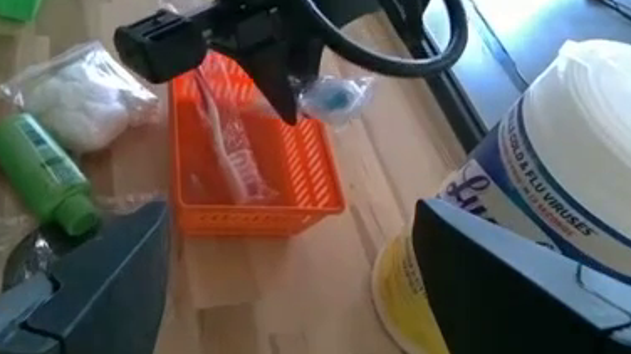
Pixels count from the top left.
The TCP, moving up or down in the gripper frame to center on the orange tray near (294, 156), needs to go 12cm down.
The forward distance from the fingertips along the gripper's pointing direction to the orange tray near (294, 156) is 29cm.
